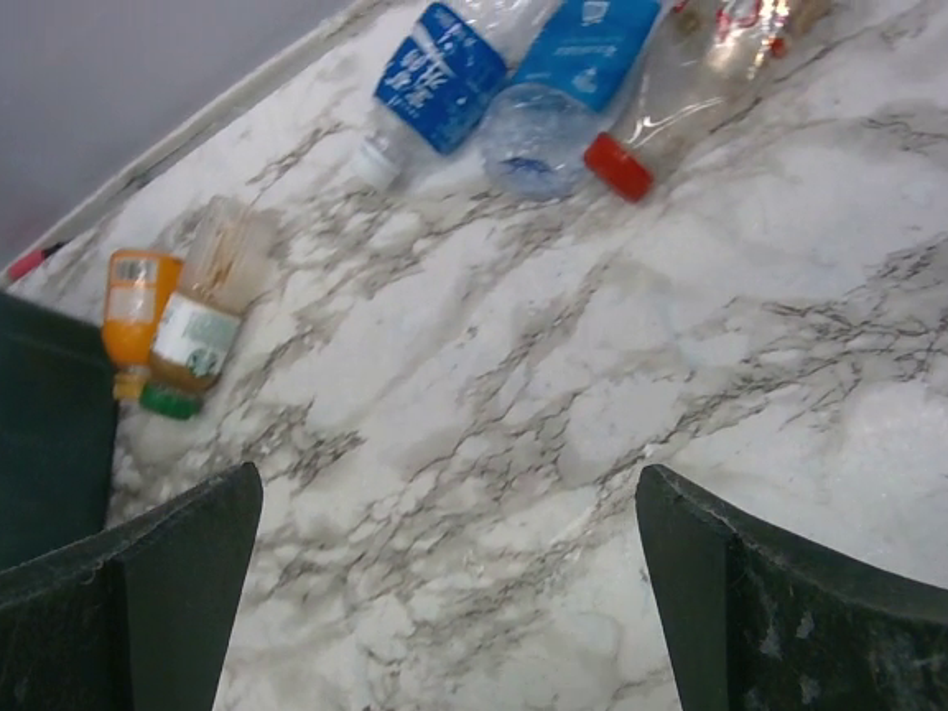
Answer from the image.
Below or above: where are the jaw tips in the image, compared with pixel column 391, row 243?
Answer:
In the image, the jaw tips are below pixel column 391, row 243.
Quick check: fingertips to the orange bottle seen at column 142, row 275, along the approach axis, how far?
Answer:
Roughly 316 millimetres ahead of the tips.
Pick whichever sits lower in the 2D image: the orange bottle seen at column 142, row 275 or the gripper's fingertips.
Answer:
In the 2D image, the gripper's fingertips appear lower than the orange bottle seen at column 142, row 275.
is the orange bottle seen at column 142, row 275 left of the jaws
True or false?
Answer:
True
